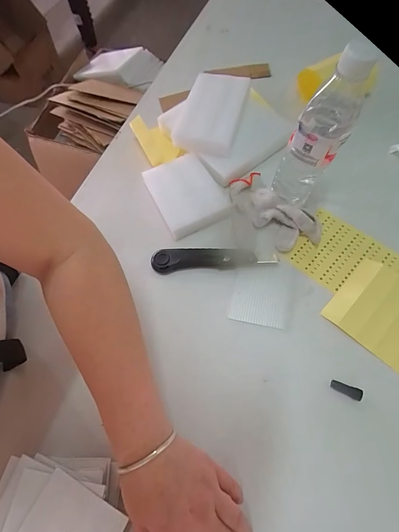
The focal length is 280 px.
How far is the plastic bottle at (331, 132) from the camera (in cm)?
37.5
